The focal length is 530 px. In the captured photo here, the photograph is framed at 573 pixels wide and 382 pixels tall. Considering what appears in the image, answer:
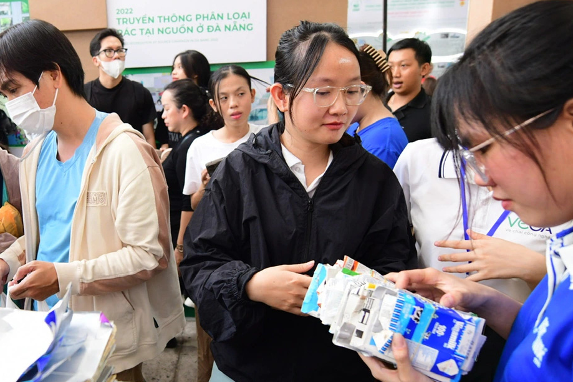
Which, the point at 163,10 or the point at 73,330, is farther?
the point at 163,10

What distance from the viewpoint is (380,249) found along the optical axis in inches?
61.2

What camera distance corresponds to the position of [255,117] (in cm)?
407

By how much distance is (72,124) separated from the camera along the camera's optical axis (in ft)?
5.62

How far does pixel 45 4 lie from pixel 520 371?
3.76 metres

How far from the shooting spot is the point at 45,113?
1656 millimetres

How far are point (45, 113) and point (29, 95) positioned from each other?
0.08 m

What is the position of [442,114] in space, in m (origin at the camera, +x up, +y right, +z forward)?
(0.14, 0.28, 1.11)

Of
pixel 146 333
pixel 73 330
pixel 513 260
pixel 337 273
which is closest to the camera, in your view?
pixel 73 330

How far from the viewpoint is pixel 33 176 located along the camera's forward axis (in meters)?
1.77

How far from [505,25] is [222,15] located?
305 cm

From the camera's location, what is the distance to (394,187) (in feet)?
5.20

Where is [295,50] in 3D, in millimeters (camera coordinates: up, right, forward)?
(390, 7, 1533)

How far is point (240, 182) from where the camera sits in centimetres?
150

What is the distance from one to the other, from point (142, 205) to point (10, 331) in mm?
846

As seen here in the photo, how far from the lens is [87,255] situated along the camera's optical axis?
1.67 m

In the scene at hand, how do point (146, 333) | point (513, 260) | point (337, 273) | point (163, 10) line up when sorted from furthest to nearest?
point (163, 10) → point (146, 333) → point (513, 260) → point (337, 273)

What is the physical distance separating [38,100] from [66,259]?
55 centimetres

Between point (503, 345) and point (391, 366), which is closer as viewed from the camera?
point (391, 366)

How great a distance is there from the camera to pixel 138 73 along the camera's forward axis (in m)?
3.89

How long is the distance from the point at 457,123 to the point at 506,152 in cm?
11

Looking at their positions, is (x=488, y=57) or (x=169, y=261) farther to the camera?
(x=169, y=261)

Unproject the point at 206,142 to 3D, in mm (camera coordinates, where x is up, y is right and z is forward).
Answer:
(268, -461, 2906)
